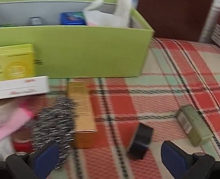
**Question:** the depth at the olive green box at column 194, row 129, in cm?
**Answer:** About 26.0 centimeters.

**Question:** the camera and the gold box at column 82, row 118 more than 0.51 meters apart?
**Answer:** No.

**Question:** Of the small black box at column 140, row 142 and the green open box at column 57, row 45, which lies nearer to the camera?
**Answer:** The small black box.

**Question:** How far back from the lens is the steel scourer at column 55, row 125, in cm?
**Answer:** About 19.0 centimeters.

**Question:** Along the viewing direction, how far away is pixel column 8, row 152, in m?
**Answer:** About 0.192 meters.

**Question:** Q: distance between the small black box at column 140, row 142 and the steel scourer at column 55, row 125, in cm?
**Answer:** About 9.4 centimeters.

